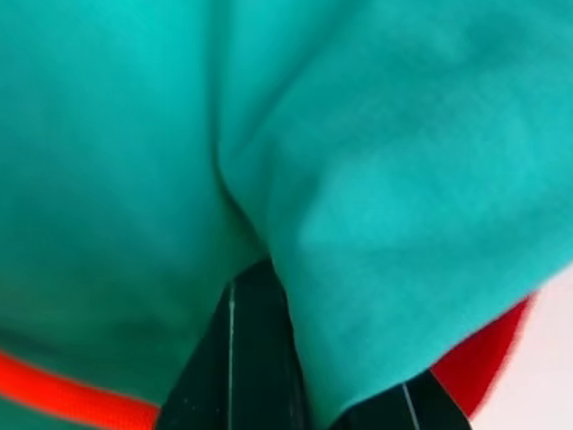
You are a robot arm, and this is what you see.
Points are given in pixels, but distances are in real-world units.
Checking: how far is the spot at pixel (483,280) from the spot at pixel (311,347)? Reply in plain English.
Best guess: 2.1 cm.

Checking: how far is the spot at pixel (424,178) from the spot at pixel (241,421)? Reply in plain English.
Best guess: 3.4 cm.

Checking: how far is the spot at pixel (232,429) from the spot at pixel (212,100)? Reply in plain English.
Best guess: 4.5 cm.

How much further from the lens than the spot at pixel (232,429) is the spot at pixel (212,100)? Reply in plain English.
The spot at pixel (212,100) is 2.5 cm farther back.

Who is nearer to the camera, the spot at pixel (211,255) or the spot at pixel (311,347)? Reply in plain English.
The spot at pixel (311,347) is in front.

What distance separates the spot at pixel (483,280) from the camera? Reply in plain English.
I'd say 6.9 cm.

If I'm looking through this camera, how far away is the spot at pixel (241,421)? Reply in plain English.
I'd say 6.0 cm.

